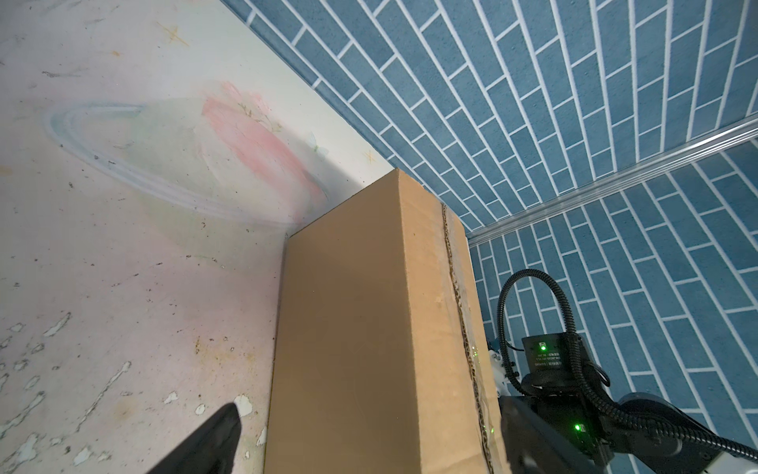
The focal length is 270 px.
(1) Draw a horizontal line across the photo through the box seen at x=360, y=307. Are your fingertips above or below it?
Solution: below
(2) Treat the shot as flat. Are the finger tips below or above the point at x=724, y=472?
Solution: above
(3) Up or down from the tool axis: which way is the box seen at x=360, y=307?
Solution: down
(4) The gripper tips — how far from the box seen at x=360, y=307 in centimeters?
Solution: 11.0cm
